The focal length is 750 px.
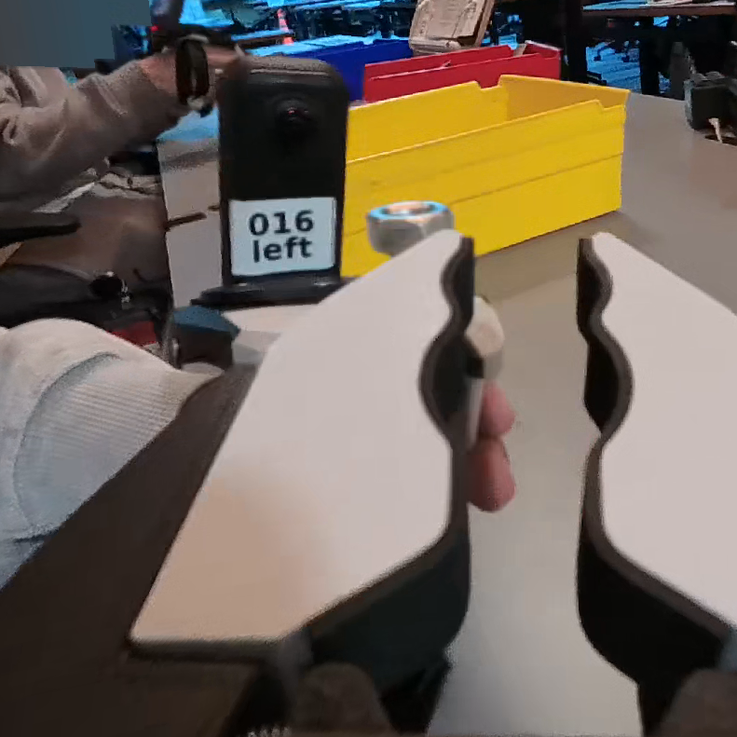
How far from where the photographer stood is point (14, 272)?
1.19 metres

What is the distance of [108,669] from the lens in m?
0.07

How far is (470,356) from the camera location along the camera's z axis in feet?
0.55

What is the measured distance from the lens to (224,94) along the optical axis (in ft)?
0.89

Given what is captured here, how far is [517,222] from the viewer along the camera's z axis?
58.0 centimetres

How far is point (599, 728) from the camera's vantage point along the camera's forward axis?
229mm

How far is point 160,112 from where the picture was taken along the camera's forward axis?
1.09 meters

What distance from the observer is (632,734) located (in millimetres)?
224

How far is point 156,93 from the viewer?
1066mm
